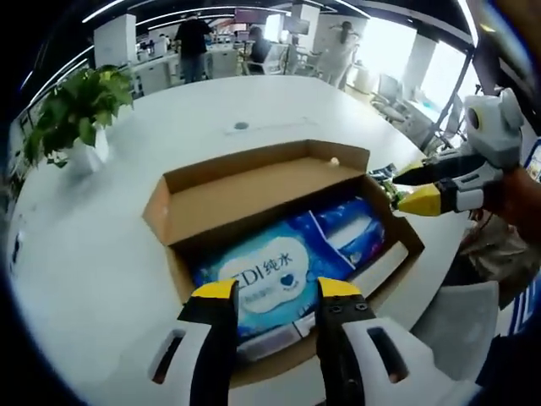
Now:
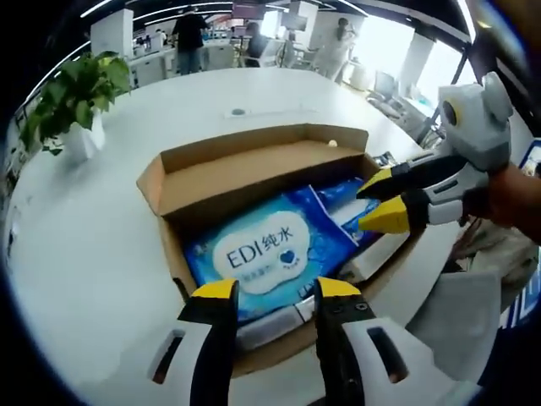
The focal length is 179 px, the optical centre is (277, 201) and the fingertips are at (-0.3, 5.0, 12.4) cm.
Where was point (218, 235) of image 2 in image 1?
[222, 260]
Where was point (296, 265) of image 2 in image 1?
[295, 287]
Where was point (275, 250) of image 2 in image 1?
[276, 273]
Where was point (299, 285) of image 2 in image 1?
[298, 306]
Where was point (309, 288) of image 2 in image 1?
[308, 308]
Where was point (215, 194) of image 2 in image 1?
[220, 224]
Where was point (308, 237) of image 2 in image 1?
[307, 261]
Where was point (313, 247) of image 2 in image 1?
[311, 270]
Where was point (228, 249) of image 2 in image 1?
[232, 272]
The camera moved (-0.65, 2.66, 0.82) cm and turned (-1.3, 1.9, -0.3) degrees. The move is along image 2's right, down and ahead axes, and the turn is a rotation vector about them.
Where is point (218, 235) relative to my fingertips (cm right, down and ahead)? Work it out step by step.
Same point in image 1: (222, 260)
Lens distortion: too large to triangulate
Depth ≈ 18.9 cm
Right of the camera ≈ -6.6 cm
Down from the camera ≈ 3.8 cm
From the fingertips = (right, down, depth) − fingertips = (-6.6, 3.8, 18.9) − (-0.3, 5.0, 12.4) = (-6.3, -1.2, 6.5) cm
Is that point where the fingertips would close? no
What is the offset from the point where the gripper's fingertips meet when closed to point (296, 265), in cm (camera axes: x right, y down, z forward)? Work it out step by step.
Same point in image 1: (295, 287)
Lens distortion: too large to triangulate
Depth ≈ 18.4 cm
Right of the camera ≈ 2.0 cm
Down from the camera ≈ 6.9 cm
From the fingertips = (right, down, depth) − fingertips = (2.0, 6.9, 18.4) − (-0.3, 5.0, 12.4) = (2.3, 1.9, 6.0) cm
Is that point where the fingertips would close? no
